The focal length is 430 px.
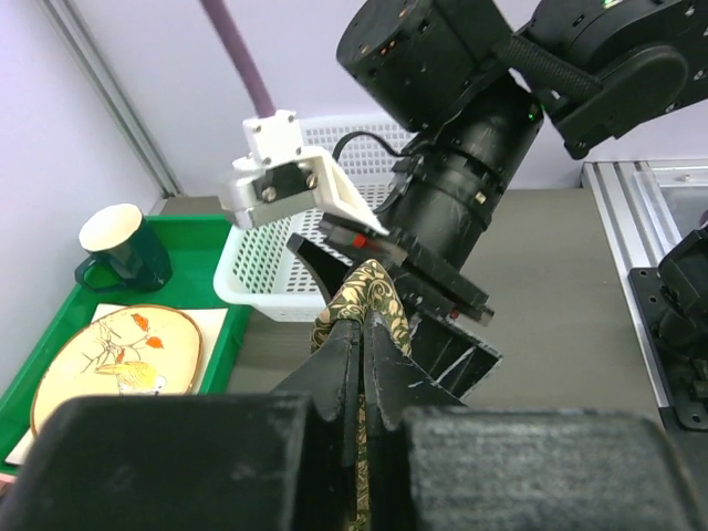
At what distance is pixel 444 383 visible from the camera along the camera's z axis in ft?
0.748

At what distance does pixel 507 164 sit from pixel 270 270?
421 millimetres

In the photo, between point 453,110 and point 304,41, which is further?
point 304,41

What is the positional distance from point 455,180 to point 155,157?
68.7cm

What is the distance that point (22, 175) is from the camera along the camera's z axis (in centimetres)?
53.9

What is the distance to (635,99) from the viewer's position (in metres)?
0.196

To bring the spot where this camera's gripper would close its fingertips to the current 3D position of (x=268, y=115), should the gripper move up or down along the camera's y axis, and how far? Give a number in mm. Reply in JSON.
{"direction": "up", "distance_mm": 79}

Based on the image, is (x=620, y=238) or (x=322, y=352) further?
(x=620, y=238)

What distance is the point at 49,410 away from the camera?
19.38 inches

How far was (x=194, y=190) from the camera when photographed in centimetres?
82.6

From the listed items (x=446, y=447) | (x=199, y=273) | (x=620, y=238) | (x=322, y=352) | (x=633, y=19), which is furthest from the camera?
(x=199, y=273)

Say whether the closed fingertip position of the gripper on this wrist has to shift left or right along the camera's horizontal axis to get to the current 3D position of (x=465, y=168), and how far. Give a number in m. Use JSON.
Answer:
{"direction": "right", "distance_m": 0.055}

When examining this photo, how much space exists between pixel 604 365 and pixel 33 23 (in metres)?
0.813

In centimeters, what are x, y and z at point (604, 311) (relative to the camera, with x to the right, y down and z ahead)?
(29.5, 5.4, 51.6)

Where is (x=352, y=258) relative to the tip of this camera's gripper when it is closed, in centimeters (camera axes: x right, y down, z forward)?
(-0.4, -2.3, 5.8)

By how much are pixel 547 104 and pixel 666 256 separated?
0.295 metres

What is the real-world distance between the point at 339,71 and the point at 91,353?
507mm

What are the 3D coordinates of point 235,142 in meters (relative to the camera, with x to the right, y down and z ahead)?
(-0.212, -0.211, 0.732)

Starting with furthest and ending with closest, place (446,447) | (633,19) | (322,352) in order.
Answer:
(633,19) → (322,352) → (446,447)

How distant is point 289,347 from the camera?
1.792 ft

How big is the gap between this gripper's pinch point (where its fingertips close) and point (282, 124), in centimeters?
8.8

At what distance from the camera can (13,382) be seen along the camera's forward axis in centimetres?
49.9

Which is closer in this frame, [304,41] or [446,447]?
[446,447]

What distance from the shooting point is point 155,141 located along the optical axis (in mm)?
743

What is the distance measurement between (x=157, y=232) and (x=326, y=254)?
49.9 cm

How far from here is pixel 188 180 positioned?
807 mm

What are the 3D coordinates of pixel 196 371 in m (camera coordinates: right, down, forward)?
(-0.192, 0.123, 0.506)
